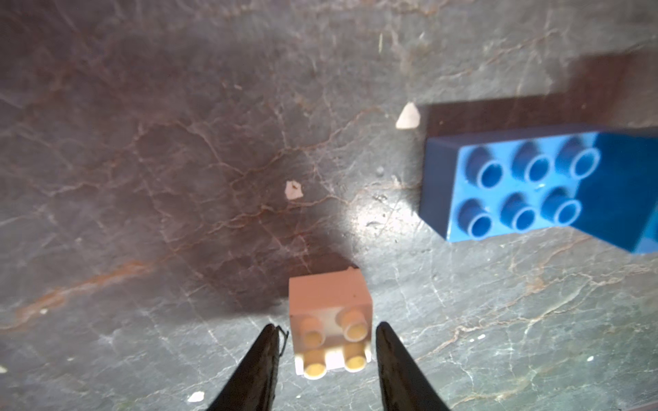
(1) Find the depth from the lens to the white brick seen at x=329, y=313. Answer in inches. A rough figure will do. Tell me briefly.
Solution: Around 3 in.
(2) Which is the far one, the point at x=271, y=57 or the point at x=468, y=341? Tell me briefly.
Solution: Looks like the point at x=468, y=341.
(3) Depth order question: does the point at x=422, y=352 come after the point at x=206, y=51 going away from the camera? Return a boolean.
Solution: true
